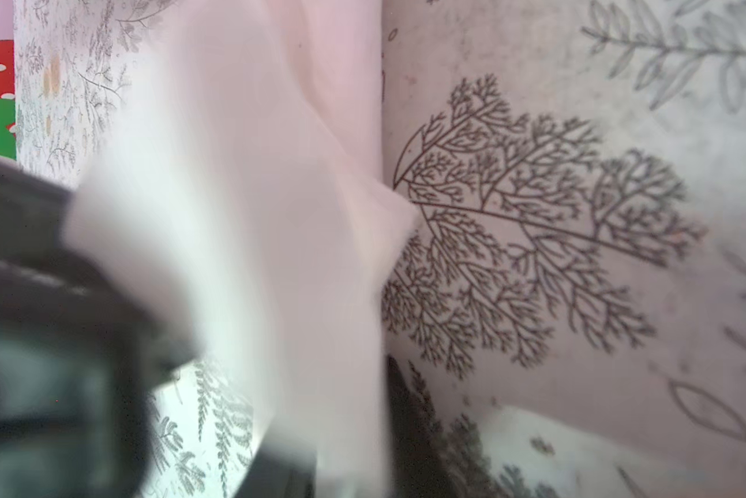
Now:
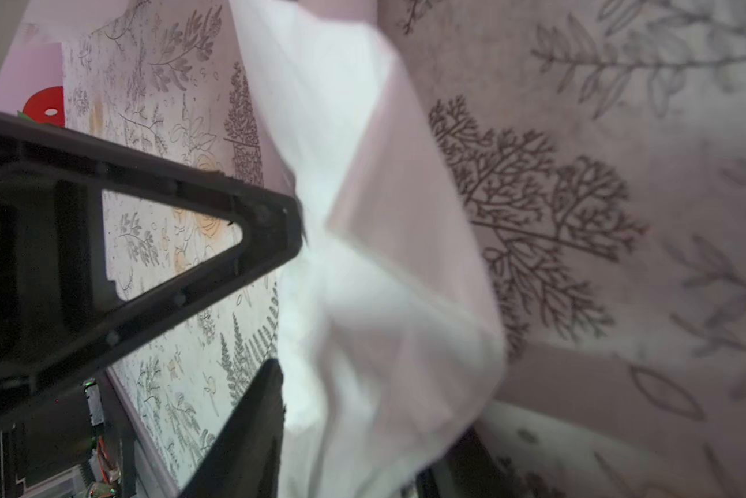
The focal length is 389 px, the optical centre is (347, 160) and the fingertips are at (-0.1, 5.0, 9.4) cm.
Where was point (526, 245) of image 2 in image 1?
[557, 244]
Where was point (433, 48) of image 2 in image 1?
[461, 20]
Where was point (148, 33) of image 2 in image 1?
out of view
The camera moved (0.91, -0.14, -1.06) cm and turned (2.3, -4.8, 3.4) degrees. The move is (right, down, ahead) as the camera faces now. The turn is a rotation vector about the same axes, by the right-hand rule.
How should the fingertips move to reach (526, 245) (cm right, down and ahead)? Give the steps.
Same point in image 1: (557, 244)
Lens distortion: small
Without the rotation = (557, 244) rotated by (-2.3, 4.8, -3.4) degrees = (609, 251)
Parallax in x = 609 - 526 = 83 px
Pixels from centre = 609 - 347 = 262 px
Depth = (focal length * move right - pixels from centre * move ahead) / parallax = (389 * 0.91 - 262 * (-1.06)) / 83 = (353.99 - (-277.72)) / 83 = 631.71 / 83 = 7.6 cm
Right of the camera = (x - centre x) * depth / focal length = (526 - 347) * 7.6 / 389 = 3.5 cm
Down from the camera = (y - centre y) * depth / focal length = (245 - 160) * 7.6 / 389 = 1.7 cm
From the fingertips = (right, down, depth) - fingertips = (3.5, 1.7, 7.6) - (-0.1, 5.0, 9.4) = (3.6, -3.3, -1.8) cm
Would the fingertips close on that exact spot? no
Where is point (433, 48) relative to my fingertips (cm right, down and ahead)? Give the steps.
Same point in image 1: (461, 20)
Lens distortion: small
Without the rotation = (461, 20) rotated by (-2.3, 4.8, -3.4) degrees = (487, 26)
Parallax in x = 487 - 433 = 54 px
Pixels from centre = 487 - 347 = 140 px
Depth = (focal length * move right - pixels from centre * move ahead) / parallax = (389 * 0.91 - 140 * (-1.06)) / 54 = (353.99 - (-148.4)) / 54 = 502.39 / 54 = 9.3 cm
Right of the camera ~ 2.0 cm
Down from the camera ~ -2.5 cm
From the fingertips = (right, down, depth) - fingertips = (2.0, -2.5, 9.3) - (-0.1, 5.0, 9.4) = (2.1, -7.5, -0.1) cm
Would the fingertips close on that exact spot? no
